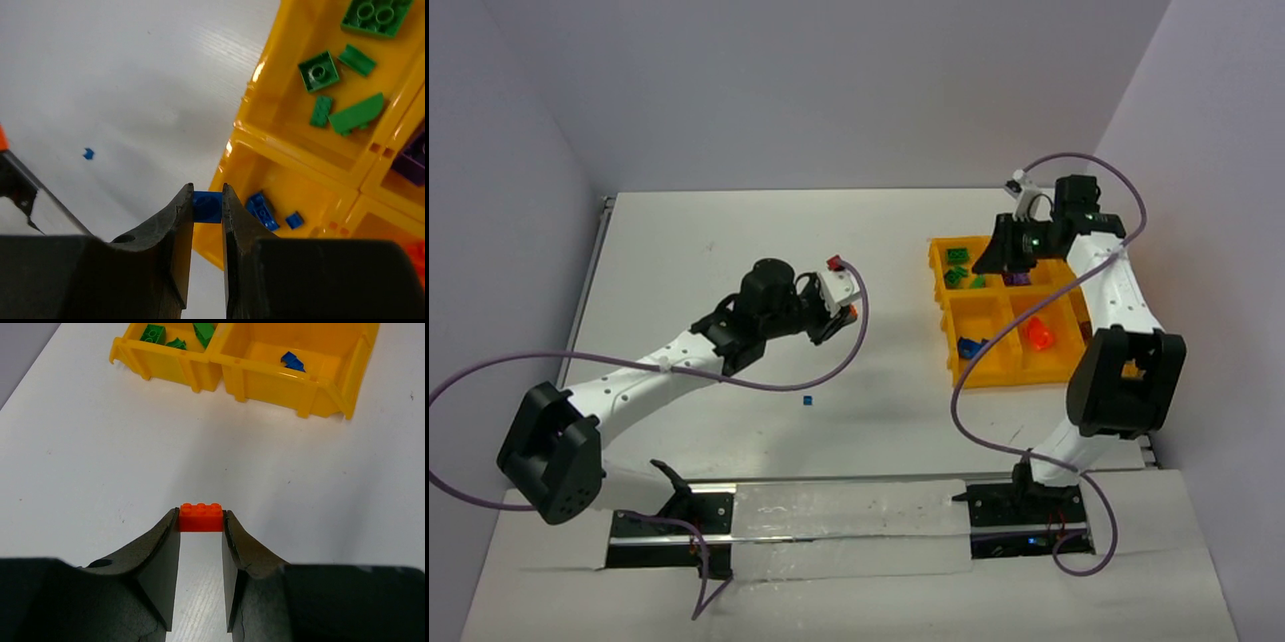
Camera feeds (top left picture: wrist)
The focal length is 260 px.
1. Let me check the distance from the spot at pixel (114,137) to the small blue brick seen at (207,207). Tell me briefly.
roughly 14.8 in
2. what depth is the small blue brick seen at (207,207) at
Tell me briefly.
It's about 4.2 in away.
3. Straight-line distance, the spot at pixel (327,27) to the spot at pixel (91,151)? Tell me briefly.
About 16.4 in, straight-line.
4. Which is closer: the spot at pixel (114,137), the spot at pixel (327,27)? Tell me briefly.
The nearer one is the spot at pixel (327,27).
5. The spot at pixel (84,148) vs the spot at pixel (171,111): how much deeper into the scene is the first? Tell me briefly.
I'd say 4.2 in.
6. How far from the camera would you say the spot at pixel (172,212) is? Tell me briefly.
3.9 in.
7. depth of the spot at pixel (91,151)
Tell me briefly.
18.5 in or so.
